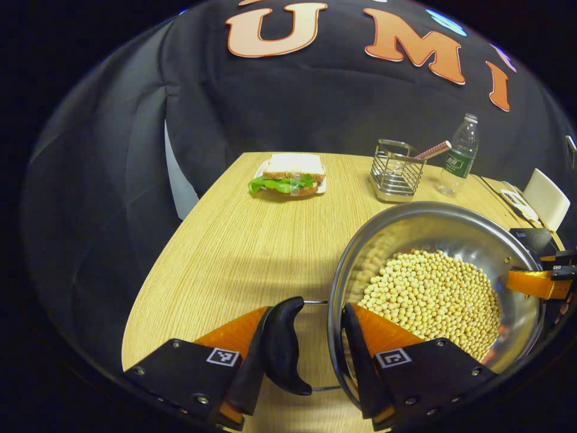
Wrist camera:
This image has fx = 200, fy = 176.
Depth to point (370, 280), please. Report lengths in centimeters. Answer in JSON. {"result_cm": 17.4}
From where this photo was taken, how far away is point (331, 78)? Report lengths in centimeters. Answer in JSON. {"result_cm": 37.8}
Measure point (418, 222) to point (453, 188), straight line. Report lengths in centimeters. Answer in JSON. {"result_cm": 27.8}
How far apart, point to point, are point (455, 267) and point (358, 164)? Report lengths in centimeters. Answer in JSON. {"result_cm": 36.6}
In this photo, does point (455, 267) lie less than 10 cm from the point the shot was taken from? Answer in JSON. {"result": false}
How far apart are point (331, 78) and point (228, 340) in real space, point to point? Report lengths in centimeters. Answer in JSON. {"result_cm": 59.5}
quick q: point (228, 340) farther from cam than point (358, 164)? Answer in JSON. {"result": false}
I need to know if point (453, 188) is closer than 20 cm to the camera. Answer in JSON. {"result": false}
